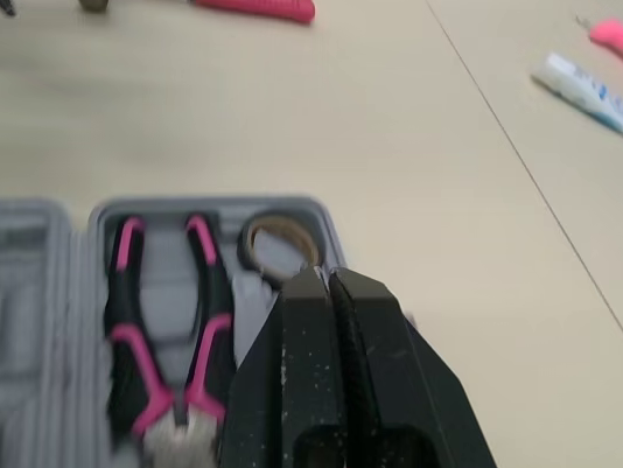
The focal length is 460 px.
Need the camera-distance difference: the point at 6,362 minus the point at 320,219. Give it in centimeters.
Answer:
-7.5 cm
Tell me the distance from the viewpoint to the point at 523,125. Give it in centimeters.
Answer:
39.7 cm
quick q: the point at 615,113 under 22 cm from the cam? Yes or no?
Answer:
no
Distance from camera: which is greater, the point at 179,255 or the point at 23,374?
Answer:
the point at 179,255
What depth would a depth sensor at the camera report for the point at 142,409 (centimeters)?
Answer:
16.7 cm
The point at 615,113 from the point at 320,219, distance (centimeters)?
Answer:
33.3 cm
